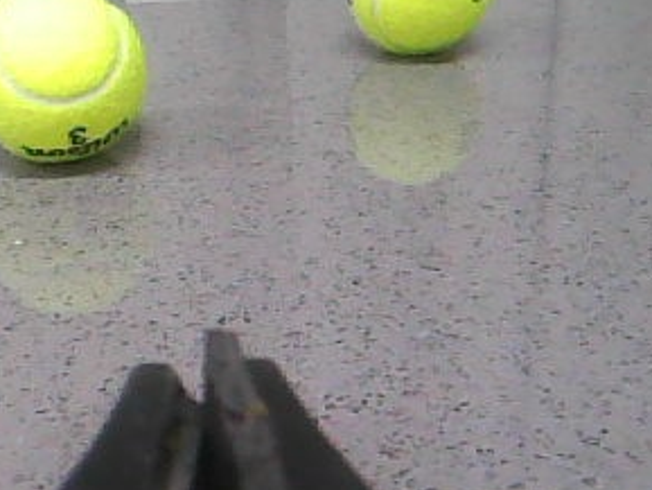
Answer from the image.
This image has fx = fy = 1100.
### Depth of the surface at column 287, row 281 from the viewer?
Its depth is about 33.0 centimeters.

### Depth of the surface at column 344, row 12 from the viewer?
Its depth is about 61.6 centimeters.

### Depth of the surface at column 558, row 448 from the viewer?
Its depth is about 25.8 centimeters.

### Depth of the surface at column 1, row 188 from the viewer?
Its depth is about 39.6 centimeters.

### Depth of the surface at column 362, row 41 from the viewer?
Its depth is about 55.9 centimeters.

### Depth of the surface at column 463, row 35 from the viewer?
Its depth is about 52.8 centimeters.

